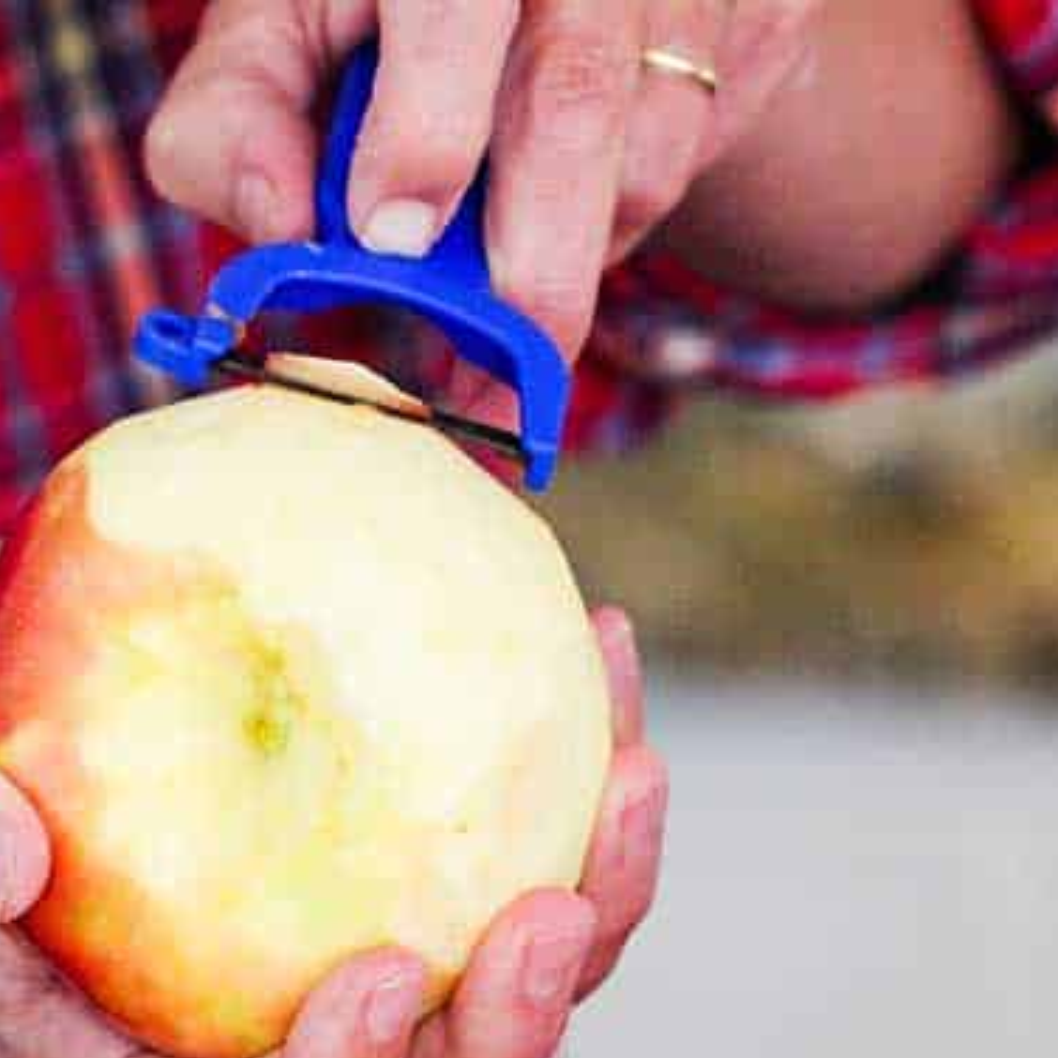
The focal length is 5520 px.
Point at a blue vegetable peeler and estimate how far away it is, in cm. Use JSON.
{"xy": [389, 285], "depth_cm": 76.2}
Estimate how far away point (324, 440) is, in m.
0.767
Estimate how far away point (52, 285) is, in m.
1.022
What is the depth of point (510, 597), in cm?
76.6
